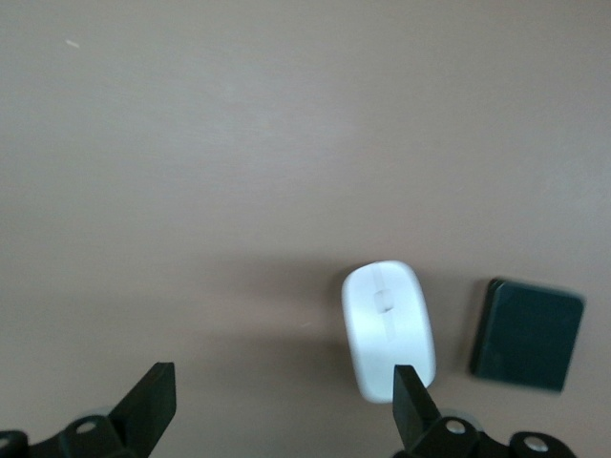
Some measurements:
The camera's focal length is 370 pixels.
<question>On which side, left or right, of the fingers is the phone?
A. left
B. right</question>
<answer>B</answer>
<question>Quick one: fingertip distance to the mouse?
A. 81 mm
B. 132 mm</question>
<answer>B</answer>
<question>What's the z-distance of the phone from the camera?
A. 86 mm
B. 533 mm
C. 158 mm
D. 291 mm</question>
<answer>D</answer>
